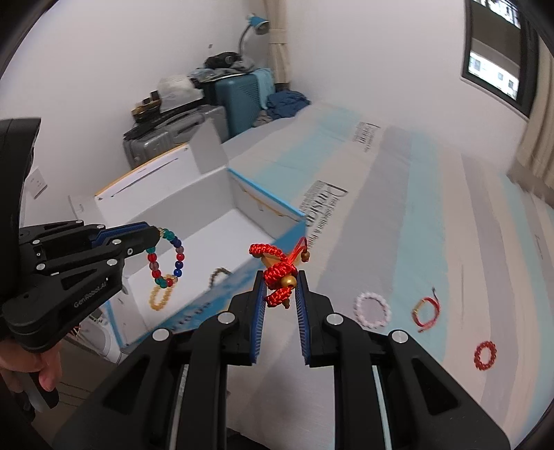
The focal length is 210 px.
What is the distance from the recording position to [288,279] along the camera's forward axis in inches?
4.04

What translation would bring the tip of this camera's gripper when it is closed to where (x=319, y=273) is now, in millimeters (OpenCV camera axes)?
(71, 57, 272)

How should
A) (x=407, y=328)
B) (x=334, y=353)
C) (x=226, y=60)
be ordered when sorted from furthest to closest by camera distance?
1. (x=226, y=60)
2. (x=407, y=328)
3. (x=334, y=353)

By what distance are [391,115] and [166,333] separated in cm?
125.2

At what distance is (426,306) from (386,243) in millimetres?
179

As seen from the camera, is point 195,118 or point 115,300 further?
point 195,118

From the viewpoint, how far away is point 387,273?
1.312ft

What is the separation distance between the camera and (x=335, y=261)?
1.390 ft

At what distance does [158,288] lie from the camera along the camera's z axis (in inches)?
14.55

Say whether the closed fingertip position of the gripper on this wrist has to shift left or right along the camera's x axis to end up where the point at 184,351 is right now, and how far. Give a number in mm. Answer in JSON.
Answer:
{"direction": "left", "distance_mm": 36}

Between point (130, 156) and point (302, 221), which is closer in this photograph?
point (302, 221)

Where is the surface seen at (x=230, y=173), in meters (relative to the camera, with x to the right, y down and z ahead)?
(-0.114, -0.113, 0.449)

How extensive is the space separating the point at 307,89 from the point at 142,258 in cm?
120.7

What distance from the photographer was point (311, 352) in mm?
61

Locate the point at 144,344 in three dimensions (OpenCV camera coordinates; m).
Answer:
(-0.048, 0.041, 0.054)

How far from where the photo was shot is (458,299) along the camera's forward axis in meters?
0.33

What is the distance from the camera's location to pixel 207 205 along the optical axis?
18.26 inches

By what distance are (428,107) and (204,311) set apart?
1253 millimetres

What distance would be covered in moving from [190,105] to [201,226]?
652 millimetres

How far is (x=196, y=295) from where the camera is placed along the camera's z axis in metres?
0.36

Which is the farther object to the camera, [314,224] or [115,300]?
[314,224]

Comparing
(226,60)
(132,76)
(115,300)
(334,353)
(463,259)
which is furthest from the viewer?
(226,60)

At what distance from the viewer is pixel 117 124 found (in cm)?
64.2

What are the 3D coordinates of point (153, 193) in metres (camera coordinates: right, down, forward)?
(-0.385, -0.096, 0.546)

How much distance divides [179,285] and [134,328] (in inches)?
5.37

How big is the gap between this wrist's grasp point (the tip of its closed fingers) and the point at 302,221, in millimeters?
207

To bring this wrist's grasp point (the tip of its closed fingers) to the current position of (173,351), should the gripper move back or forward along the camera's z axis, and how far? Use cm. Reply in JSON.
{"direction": "back", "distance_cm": 7.0}
